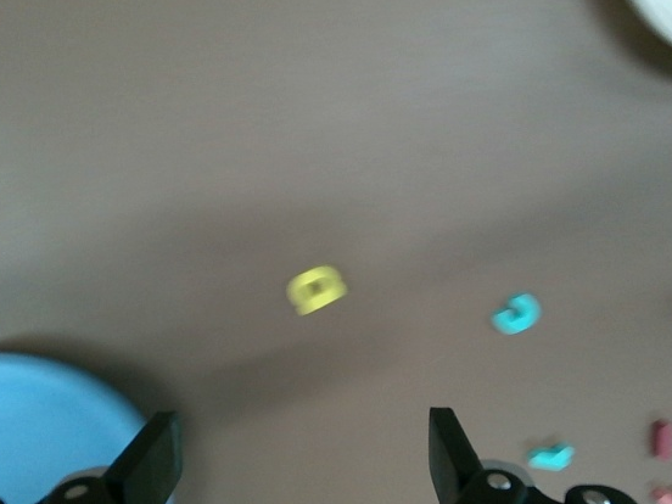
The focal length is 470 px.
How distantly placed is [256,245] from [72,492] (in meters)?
0.20

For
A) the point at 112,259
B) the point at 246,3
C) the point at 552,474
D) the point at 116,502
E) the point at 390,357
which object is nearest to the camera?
the point at 116,502

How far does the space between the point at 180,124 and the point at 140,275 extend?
3.78 inches

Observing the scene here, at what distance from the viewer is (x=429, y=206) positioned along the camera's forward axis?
0.30 meters

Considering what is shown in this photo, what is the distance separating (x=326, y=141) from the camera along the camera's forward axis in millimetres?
285

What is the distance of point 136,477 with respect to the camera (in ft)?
0.39

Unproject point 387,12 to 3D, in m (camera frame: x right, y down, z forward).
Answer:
(0.030, -0.140, 0.273)

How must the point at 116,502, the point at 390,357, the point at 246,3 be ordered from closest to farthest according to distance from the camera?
the point at 116,502, the point at 246,3, the point at 390,357

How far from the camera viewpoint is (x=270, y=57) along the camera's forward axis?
27.3 centimetres

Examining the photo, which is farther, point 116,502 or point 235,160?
point 235,160

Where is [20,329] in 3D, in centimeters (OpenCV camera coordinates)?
(-19.9, 4.9, 29.5)

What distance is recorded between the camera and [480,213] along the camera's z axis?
0.982 ft

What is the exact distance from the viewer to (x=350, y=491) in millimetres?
332

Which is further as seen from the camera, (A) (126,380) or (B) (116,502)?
(A) (126,380)

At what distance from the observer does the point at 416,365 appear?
317mm

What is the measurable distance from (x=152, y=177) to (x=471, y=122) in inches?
7.74

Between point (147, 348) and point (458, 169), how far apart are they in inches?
8.95

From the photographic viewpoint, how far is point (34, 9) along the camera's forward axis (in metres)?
0.26

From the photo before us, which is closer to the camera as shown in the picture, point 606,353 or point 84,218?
point 84,218

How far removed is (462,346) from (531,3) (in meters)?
0.22

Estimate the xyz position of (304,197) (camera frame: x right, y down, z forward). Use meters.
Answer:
(-0.019, -0.033, 0.290)

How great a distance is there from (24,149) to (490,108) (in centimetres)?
27.9

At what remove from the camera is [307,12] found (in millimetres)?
270
